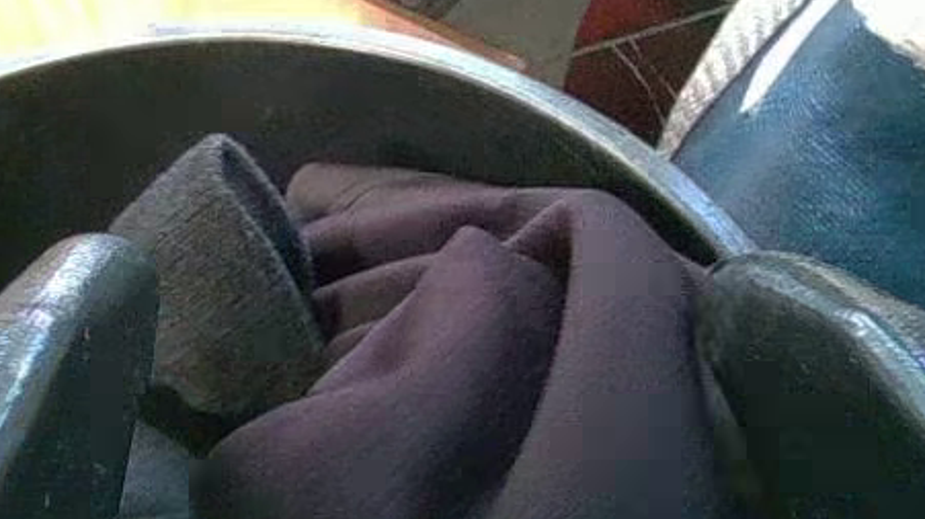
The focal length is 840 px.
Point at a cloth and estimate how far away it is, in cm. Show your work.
Pixel: (487, 505)
Edges: (247, 426), (709, 429)
Apparent size = sqrt((709 - 247)^2 + (429 - 426)^2) = 462 px
Actual size: about 5.6 cm
Depth = focal length * actual size / apparent size = 840 * 5.6 / 462 = 10.2 cm
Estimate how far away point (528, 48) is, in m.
0.476
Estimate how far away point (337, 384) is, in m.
0.111
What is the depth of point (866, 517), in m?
0.074
